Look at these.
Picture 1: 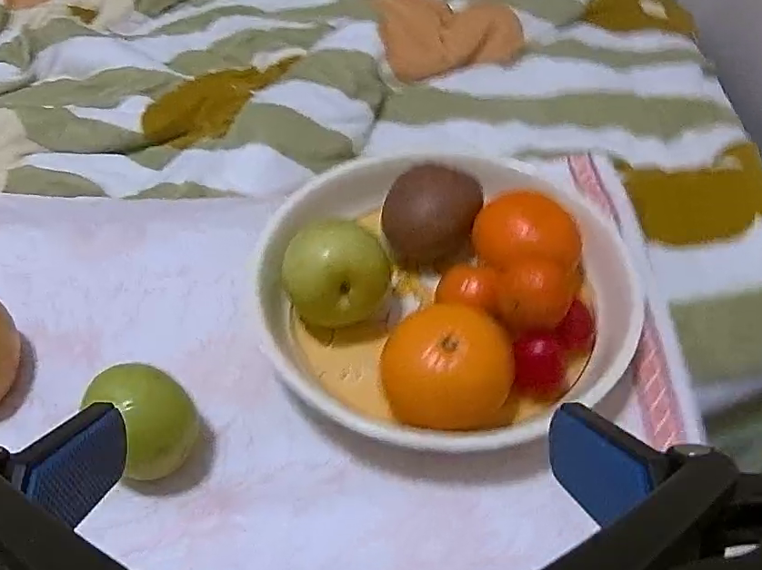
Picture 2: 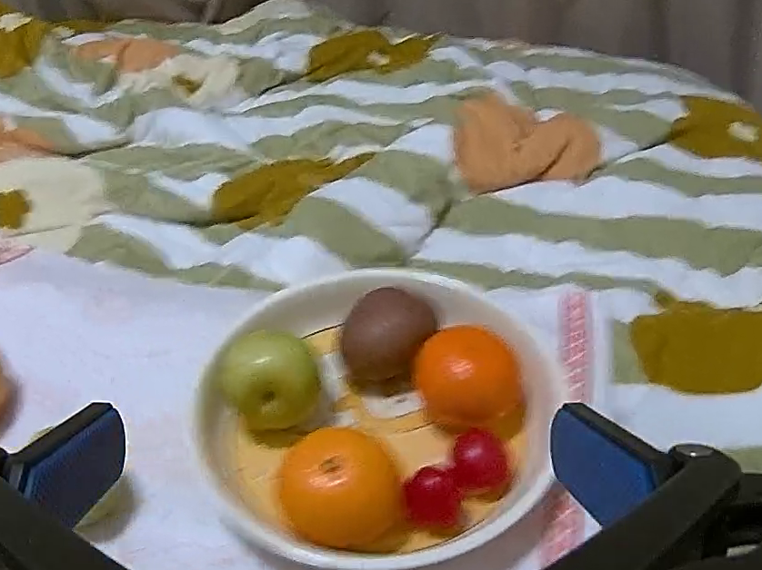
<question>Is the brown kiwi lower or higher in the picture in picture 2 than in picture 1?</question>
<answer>lower</answer>
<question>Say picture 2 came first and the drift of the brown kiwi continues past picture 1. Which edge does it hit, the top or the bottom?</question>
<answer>the top</answer>
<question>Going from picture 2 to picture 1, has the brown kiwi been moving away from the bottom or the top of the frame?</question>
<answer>the bottom</answer>
